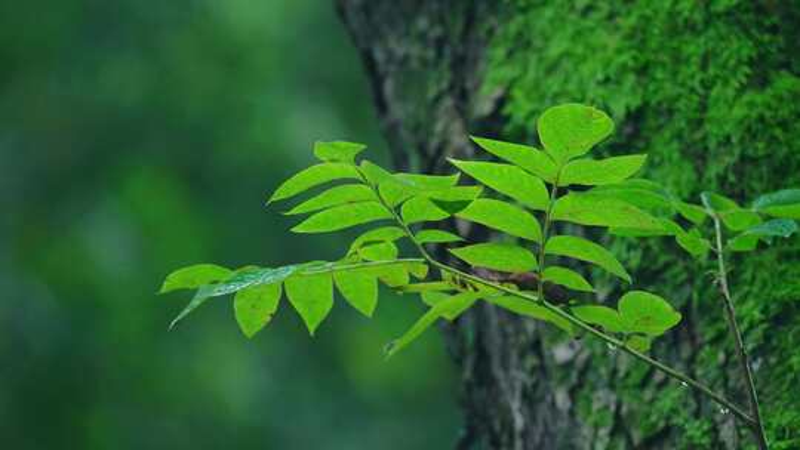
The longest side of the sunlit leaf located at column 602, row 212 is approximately 4.4 centimeters.
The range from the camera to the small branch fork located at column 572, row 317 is 75.3 centimeters.
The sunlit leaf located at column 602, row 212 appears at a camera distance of 74.3 centimeters.
